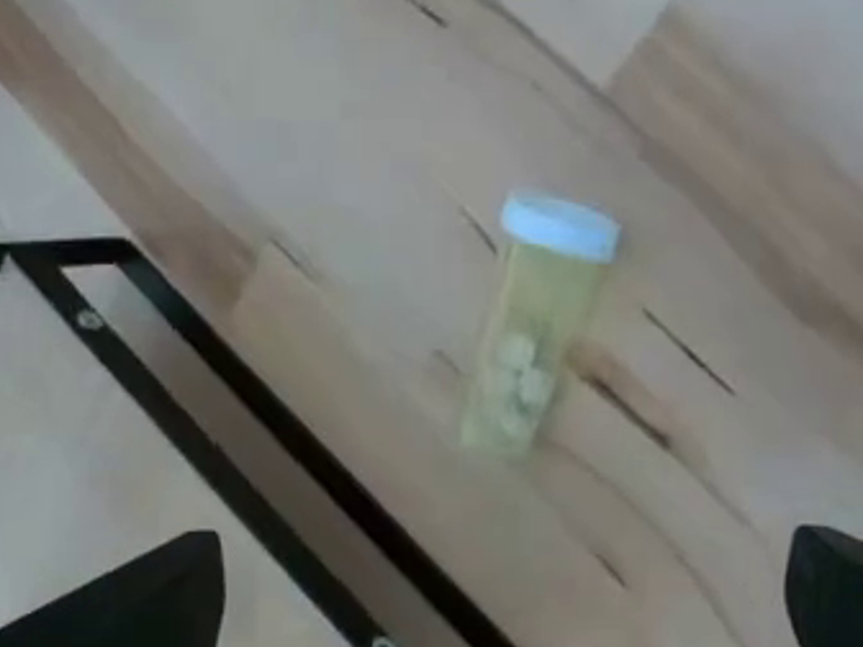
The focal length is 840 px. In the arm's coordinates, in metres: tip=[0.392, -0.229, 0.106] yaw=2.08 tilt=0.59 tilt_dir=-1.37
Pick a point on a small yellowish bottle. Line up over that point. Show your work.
Small yellowish bottle: at (525, 322)
Going straight down, the gripper lands at: (716, 427)
Error right in the image ≈ -0.049 m
Error up in the image ≈ 0.023 m
Image right, in the arm's axes = (cos(yaw), sin(yaw)) = (cos(2.08), sin(2.08)) = (-0.487, 0.873)
Image up, in the arm's axes = (-sin(yaw), cos(yaw)) = (-0.873, -0.487)
Move = error right × image right + error up × image up = -0.049 × (-0.487, 0.873) + 0.023 × (-0.873, -0.487) = (0.004, -0.054) m
Target = tip + move = (0.392, -0.229) + (0.004, -0.054) = (0.396, -0.283) m
Length of the move = √(0.004² + (-0.054)²) = 0.054 m
Lined up already (within 0.02 m)? 0.054 ≥ 0.02, so no
